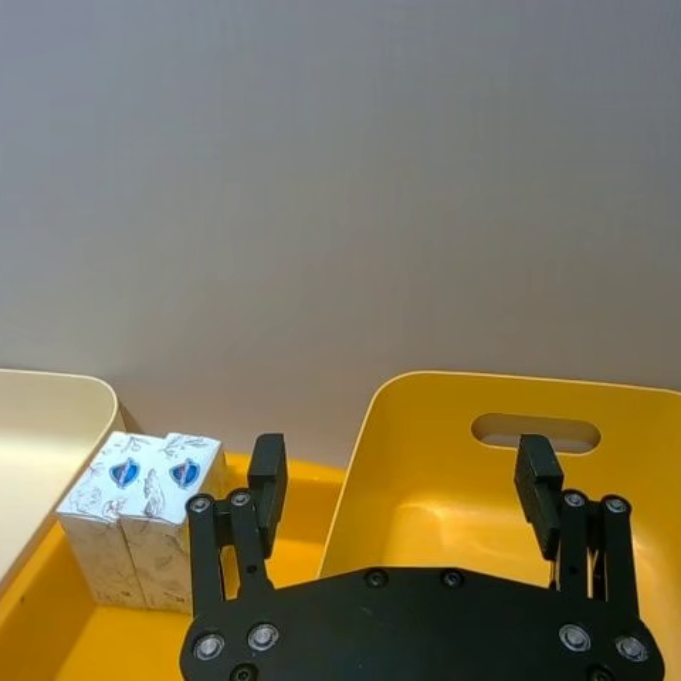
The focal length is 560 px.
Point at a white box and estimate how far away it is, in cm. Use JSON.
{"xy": [190, 464], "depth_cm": 31.6}
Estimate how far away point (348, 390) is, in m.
0.379
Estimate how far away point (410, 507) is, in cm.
40.2
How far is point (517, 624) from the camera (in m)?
0.111
